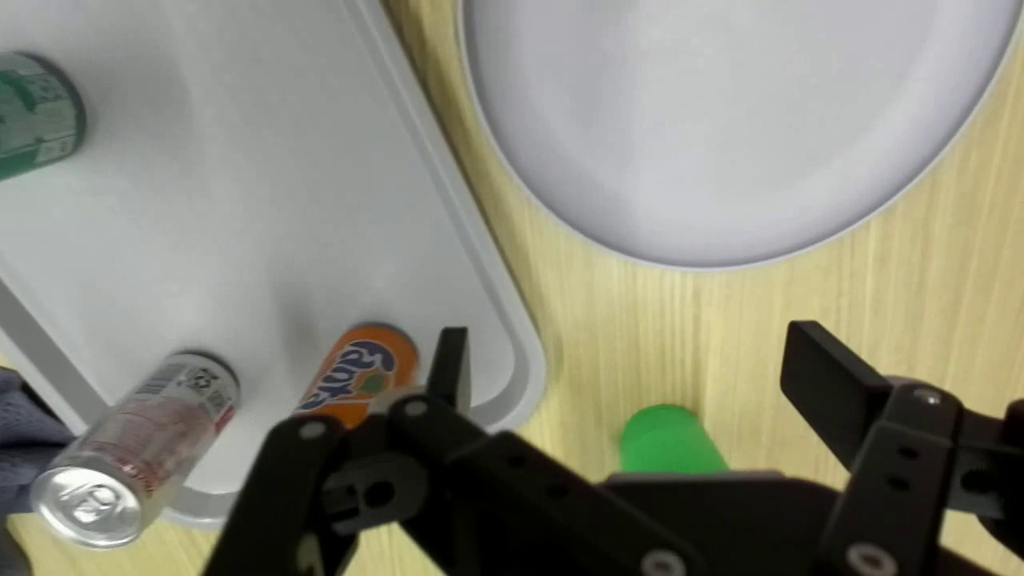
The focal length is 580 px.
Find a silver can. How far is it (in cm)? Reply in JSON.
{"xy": [147, 449], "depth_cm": 29.7}
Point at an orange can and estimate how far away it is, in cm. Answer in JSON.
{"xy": [359, 375], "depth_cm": 30.6}
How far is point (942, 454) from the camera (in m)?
0.089
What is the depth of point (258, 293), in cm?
35.4
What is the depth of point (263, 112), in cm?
31.0
